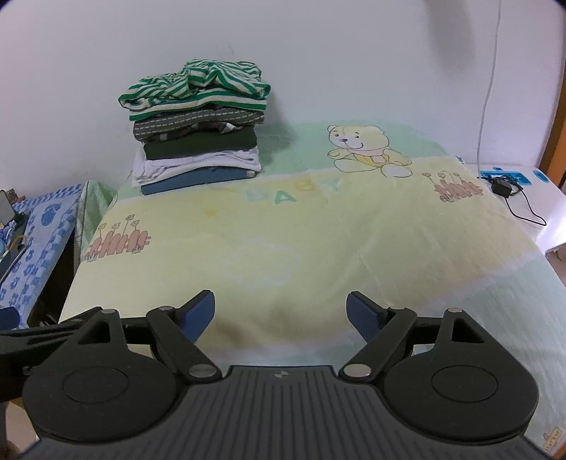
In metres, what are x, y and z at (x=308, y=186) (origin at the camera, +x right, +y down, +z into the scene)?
(0.046, -0.078, 0.446)

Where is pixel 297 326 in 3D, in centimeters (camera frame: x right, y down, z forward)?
(1.7, 9.8, 26.3)

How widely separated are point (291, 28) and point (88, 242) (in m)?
0.67

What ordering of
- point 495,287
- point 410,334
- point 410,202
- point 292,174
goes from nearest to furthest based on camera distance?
1. point 410,334
2. point 495,287
3. point 410,202
4. point 292,174

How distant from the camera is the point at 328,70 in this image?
21.81 inches

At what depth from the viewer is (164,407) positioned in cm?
4.2

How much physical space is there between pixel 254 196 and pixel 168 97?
23.1cm

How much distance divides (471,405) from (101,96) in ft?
2.51

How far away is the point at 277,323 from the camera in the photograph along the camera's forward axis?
0.876ft

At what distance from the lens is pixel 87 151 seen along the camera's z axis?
57.1cm

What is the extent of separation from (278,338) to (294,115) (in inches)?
21.66

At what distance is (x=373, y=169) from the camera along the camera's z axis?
0.48m

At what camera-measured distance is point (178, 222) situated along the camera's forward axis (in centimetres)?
39.6

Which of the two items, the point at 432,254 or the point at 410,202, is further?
the point at 410,202

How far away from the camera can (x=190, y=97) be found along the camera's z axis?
1.249 ft

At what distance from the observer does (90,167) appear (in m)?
0.60

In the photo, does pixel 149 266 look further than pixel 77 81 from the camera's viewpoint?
No

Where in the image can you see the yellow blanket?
[283, 226]
